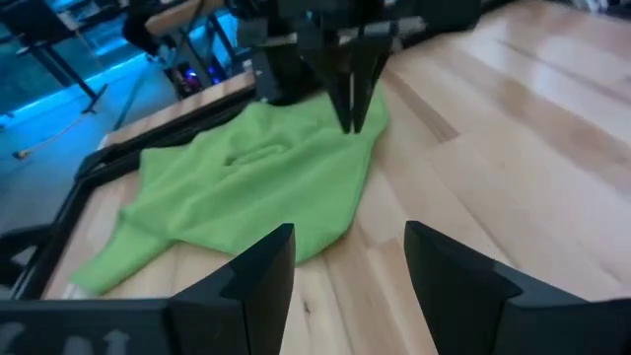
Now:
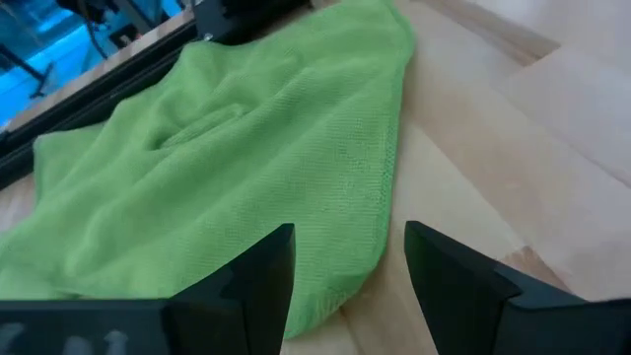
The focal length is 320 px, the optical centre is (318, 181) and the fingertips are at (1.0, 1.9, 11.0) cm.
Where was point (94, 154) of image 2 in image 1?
[182, 164]
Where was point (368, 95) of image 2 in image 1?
[355, 149]
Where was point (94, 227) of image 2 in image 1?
[186, 205]
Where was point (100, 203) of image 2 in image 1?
[190, 193]
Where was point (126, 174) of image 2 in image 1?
[208, 178]
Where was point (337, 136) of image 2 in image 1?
[335, 170]
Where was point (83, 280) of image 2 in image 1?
[178, 234]
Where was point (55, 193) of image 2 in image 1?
[156, 184]
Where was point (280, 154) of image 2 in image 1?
[302, 176]
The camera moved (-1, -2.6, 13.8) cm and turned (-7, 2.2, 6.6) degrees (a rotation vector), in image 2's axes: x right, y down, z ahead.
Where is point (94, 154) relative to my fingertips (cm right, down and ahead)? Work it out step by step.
In image 1: (182, 164)
Lens distortion: small
Corrected for the turn = (182, 164) rotated by (7, -2.2, -6.6) degrees = (162, 141)
Parallax in x = 162 − 94 = 68 px
Pixels from centre = 162 − 318 = -156 px
Depth = (focal length × move right − pixels from centre × move ahead) ÷ parallax = (320 × (-1) − (-156) × 13.8) ÷ 68 = (-320 − (-2152.8)) ÷ 68 = 1832.8 ÷ 68 = 27.0 cm
Right of the camera ≈ -19.2 cm
Down from the camera ≈ -2.3 cm
Offset = (right, down, depth) − fingertips = (-19.2, -2.3, 27.0) − (1.0, 1.9, 11.0) = (-20.2, -4.2, 16.0) cm
Between the fingers? no
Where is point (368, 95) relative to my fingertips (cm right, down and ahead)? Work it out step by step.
In image 1: (355, 149)
Lens distortion: small
Corrected for the turn = (355, 149) rotated by (7, -2.2, -6.6) degrees = (337, 106)
Parallax in x = 337 − 368 = -31 px
Pixels from centre = 337 − 318 = 19 px
Depth = (focal length × move right − pixels from centre × move ahead) ÷ parallax = (320 × (-1) − 19 × 13.8) ÷ (-31) = (-320 − 262.2) ÷ (-31) = -582.2 ÷ (-31) = 18.8 cm
Right of the camera = (x − centre x) × depth ÷ focal length = (368 − 318) × 18.8 ÷ 320 = 2.9 cm
Down from the camera = (y − centre y) × depth ÷ focal length = (95 − 181) × 18.8 ÷ 320 = -5.1 cm
Offset = (right, down, depth) − fingertips = (2.9, -5.1, 18.8) − (1.0, 1.9, 11.0) = (1.9, -7.0, 7.8) cm
Between the fingers? no
